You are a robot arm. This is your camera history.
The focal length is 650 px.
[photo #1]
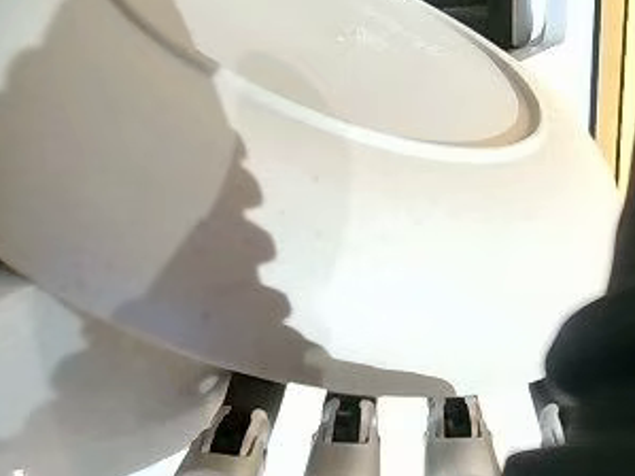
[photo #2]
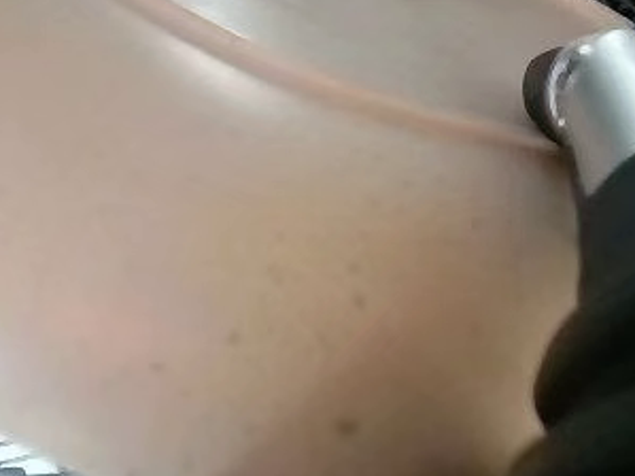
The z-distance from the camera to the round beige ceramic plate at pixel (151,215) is 8 centimetres.
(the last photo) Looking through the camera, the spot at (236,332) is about 8 centimetres away.
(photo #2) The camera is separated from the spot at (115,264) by 8 centimetres.
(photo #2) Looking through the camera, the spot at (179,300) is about 8 centimetres away.
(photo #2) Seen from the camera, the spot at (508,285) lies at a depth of 8 centimetres.
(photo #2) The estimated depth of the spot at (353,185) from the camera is 8 centimetres.
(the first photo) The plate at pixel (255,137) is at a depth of 10 centimetres.
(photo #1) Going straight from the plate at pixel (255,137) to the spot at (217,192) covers 1 centimetre.
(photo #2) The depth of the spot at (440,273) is 8 centimetres.
